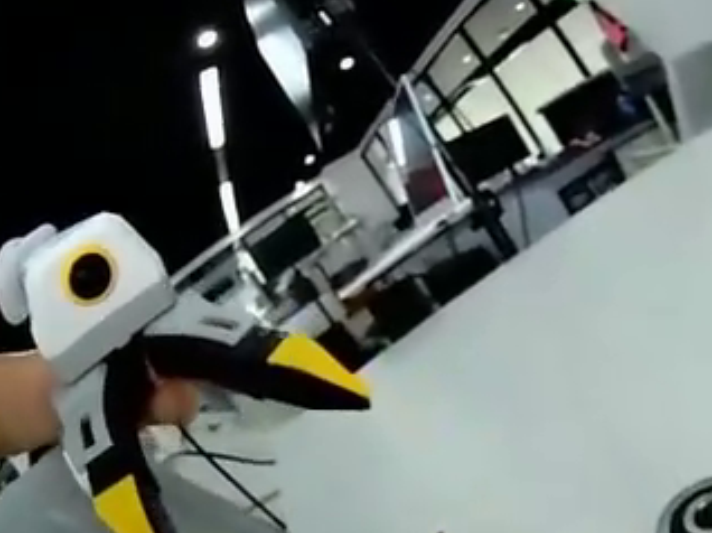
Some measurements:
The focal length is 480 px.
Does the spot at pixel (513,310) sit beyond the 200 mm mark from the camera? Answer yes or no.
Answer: yes
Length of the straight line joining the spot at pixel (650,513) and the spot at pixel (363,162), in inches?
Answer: approx. 181.3 in
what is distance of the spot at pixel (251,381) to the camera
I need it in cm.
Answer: approx. 20.3 cm
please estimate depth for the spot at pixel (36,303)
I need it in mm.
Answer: approx. 192 mm
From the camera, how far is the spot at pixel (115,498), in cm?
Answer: approx. 14.8 cm
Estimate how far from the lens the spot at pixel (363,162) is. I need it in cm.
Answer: approx. 460.7 cm
